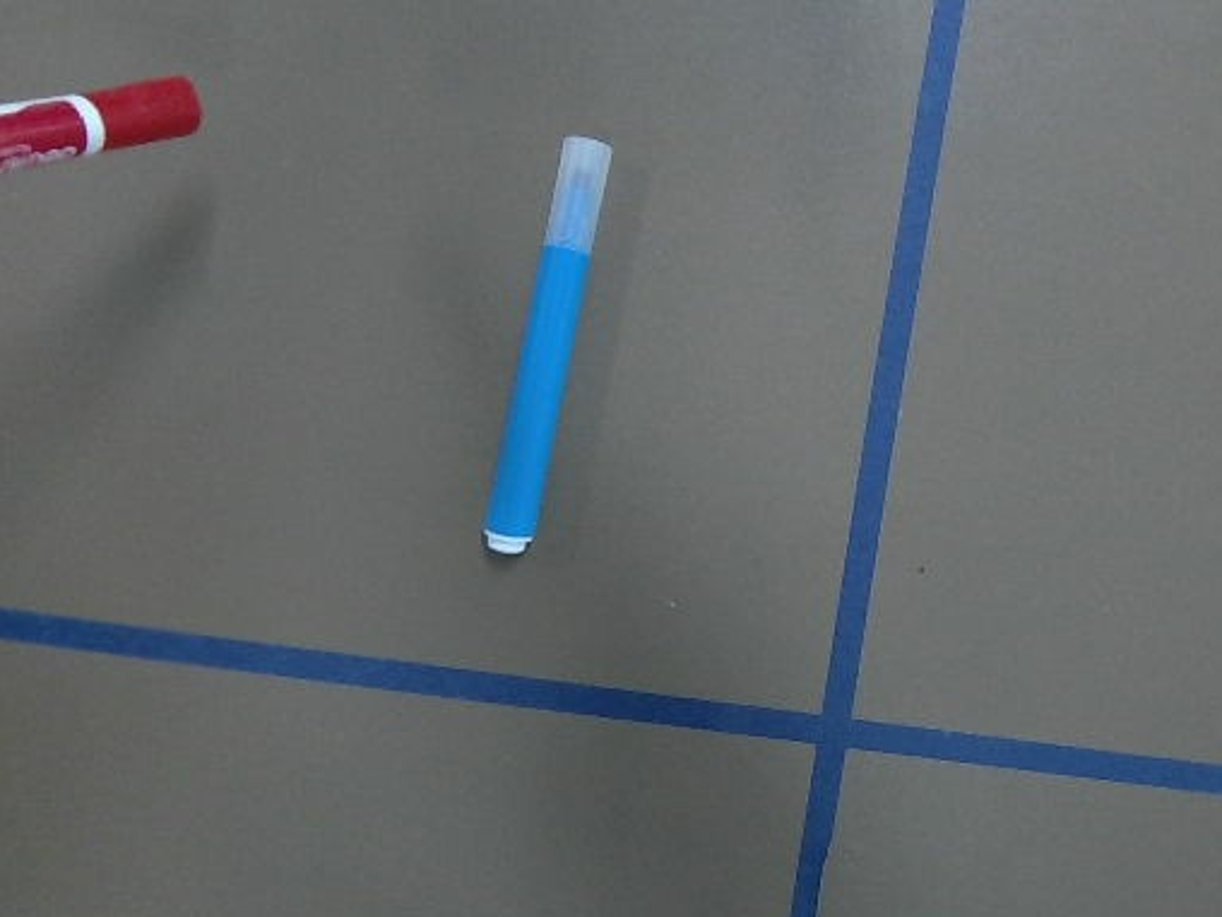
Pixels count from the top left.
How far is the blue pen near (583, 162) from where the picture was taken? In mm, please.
Close to 351 millimetres.
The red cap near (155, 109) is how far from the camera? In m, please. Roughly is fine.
About 0.29 metres.
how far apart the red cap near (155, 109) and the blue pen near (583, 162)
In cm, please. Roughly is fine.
Straight line: 12 centimetres.
